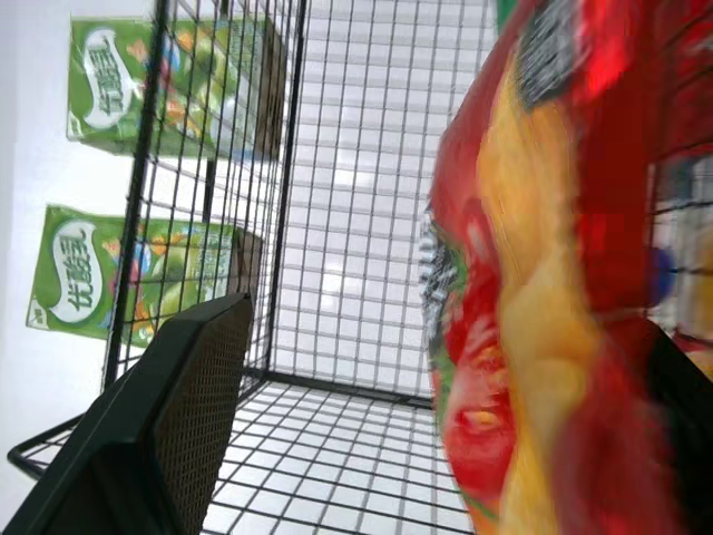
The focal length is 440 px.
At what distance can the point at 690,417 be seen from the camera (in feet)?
0.21

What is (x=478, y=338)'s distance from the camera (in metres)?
0.11

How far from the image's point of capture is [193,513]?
0.07m

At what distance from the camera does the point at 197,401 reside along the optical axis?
0.242 ft

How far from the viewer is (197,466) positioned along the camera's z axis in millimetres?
74

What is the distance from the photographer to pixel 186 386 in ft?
0.23

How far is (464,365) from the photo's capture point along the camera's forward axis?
115 millimetres

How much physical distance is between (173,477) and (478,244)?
0.08 metres

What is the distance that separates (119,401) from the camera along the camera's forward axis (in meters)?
0.06

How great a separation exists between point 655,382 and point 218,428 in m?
0.08

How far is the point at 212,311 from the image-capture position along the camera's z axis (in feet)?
0.28

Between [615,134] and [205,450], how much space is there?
8.6 centimetres

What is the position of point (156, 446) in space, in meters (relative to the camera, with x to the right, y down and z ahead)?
(-0.028, 0.025, 0.061)

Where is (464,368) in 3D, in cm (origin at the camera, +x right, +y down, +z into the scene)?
(2.8, 2.6, 11.5)

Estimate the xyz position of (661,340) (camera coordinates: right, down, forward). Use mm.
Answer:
(51, 12, 73)

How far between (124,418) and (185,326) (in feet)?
0.06
